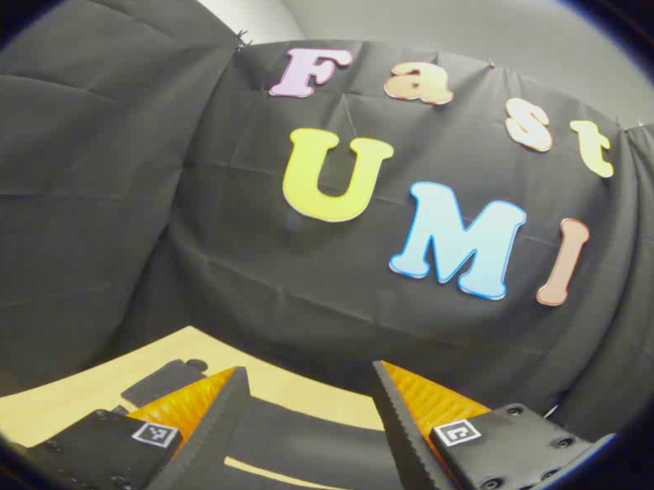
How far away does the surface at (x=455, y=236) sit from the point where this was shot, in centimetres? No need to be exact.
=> 62 centimetres
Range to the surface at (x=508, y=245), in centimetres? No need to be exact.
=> 58 centimetres
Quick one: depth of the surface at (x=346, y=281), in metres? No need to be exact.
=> 0.70 metres
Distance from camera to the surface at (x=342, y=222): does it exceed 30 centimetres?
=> Yes
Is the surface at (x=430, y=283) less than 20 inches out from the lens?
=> No
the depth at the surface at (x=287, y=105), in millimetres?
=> 726 millimetres
